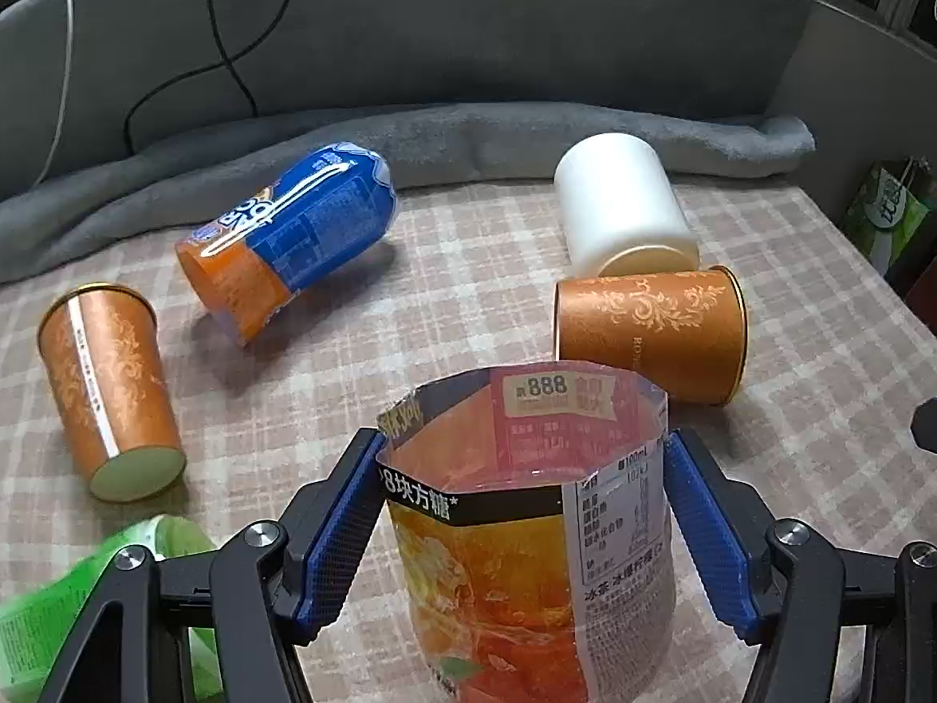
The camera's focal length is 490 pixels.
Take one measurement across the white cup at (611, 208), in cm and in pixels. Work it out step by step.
True size ≈ 6.5 cm
Endpoints: (561, 218), (674, 196)
Size in the image = sqrt((674 - 561)^2 + (218 - 196)^2) = 115 px
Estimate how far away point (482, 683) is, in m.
0.091
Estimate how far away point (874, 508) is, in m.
0.211
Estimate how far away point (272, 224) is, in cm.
21.6
